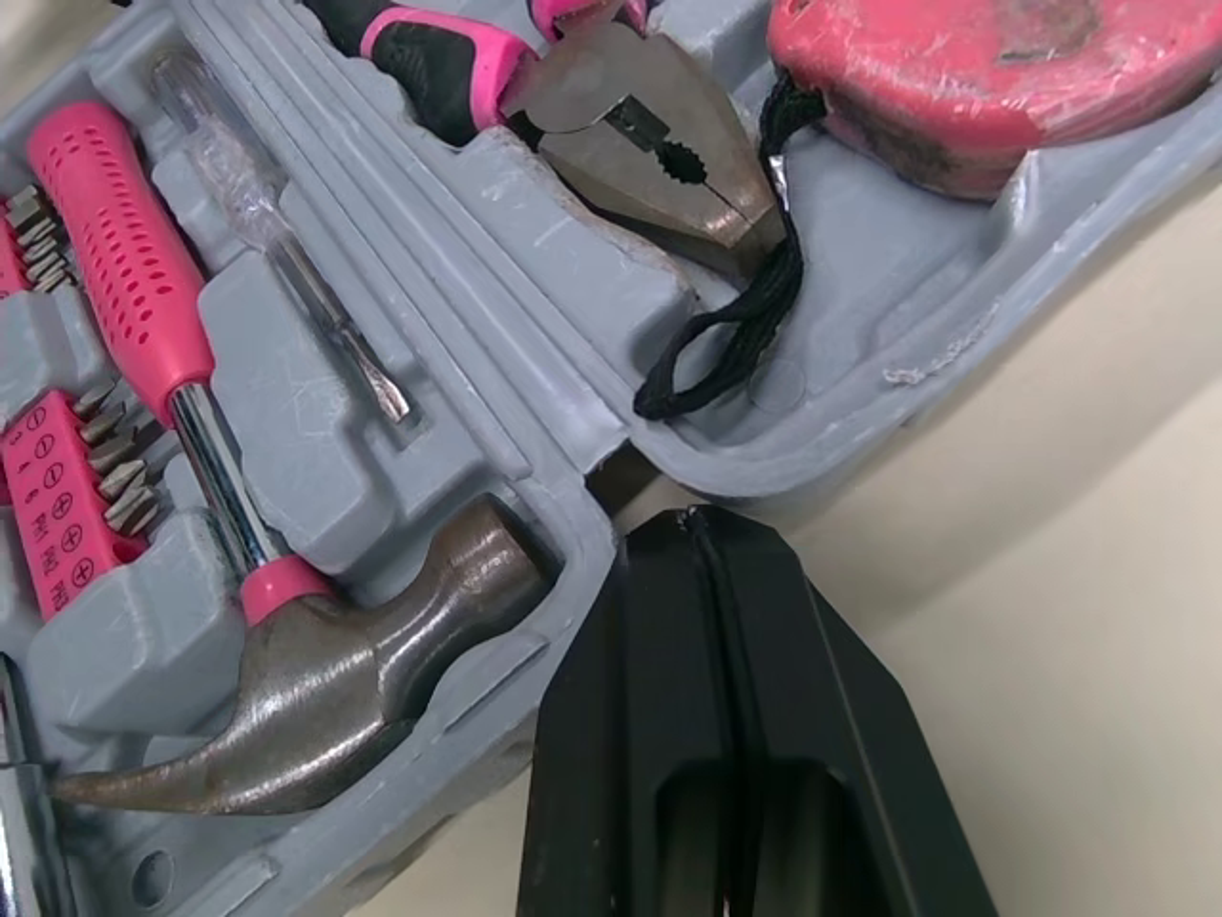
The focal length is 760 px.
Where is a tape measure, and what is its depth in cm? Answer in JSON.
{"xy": [940, 86], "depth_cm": 9.1}
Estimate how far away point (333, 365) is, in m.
0.120
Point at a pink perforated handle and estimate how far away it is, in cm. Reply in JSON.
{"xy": [142, 276], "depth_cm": 14.2}
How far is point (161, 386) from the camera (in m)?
0.131
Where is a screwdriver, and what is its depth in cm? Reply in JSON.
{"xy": [231, 161], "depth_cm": 14.8}
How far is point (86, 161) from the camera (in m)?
0.163
